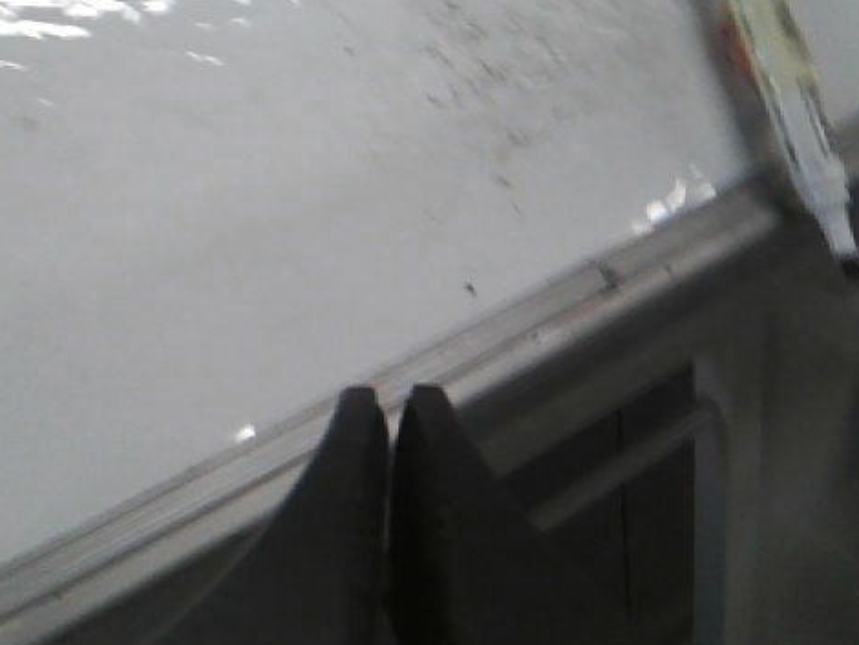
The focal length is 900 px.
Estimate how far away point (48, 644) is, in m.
0.19
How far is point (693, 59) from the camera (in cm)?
29.8
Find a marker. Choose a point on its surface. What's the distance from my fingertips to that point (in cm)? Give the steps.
Where the fingertips would meet: at (387, 451), depth ≈ 11.6 cm
Marker: at (764, 33), depth ≈ 28.2 cm
Forward = object depth - fingertip depth = 28.2 - 11.6 = 16.6 cm
Right of the fingertips ≈ 11.7 cm
Down from the fingertips ≈ -8.3 cm
Straight-line distance = √(forward² + right² + down²) = √(16.6² + 11.7² + (-8.3)²) = 21.9 cm
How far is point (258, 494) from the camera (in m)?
0.21
